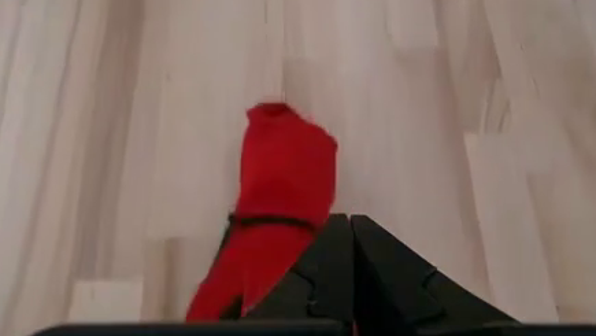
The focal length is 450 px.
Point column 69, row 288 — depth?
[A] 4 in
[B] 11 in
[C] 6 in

B

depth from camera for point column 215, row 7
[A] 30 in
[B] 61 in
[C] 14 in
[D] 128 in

C

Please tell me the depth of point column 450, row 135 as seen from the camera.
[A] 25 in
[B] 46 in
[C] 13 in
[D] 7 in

C

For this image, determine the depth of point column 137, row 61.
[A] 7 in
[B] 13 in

B

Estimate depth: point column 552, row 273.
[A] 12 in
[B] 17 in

A

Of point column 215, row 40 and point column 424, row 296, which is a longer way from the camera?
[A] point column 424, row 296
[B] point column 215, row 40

B

